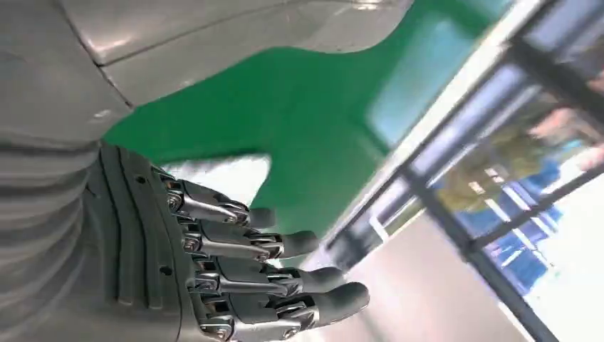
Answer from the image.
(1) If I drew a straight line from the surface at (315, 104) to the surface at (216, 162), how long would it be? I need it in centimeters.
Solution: Roughly 11.0 centimeters.
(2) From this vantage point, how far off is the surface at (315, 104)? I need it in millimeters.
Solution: Around 301 millimeters.
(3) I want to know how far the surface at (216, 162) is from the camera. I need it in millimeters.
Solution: It's roughly 291 millimeters from the lens.
